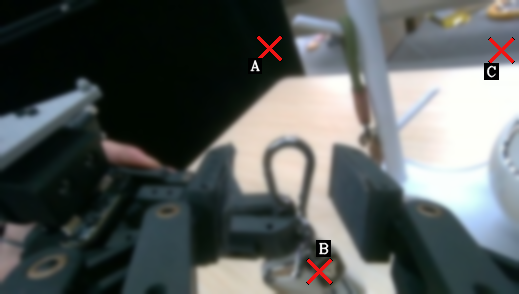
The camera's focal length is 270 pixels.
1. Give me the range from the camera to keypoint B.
126 millimetres
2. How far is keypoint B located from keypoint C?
1913 millimetres
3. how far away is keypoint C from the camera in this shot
1428 millimetres
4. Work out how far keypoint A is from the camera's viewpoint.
1365 millimetres
